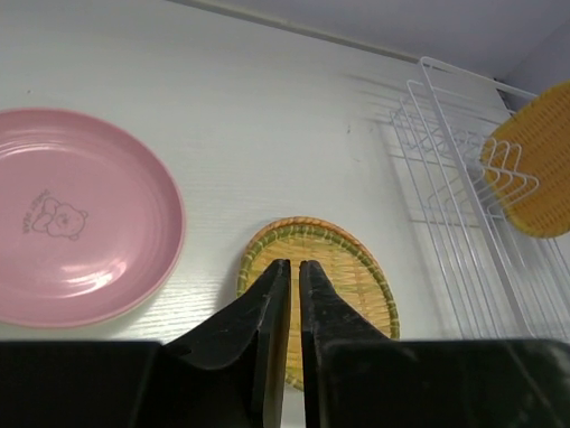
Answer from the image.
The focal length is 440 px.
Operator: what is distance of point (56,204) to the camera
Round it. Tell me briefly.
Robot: Seen from the camera, point (56,204) lies at a depth of 38 cm.
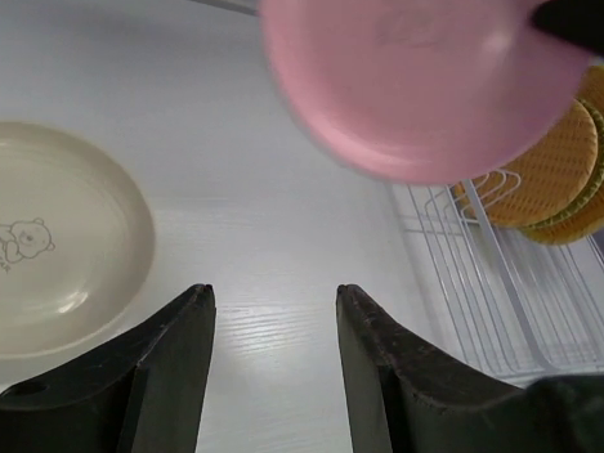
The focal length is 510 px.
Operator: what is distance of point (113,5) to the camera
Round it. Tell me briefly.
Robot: Seen from the camera, point (113,5) lies at a depth of 56 cm.
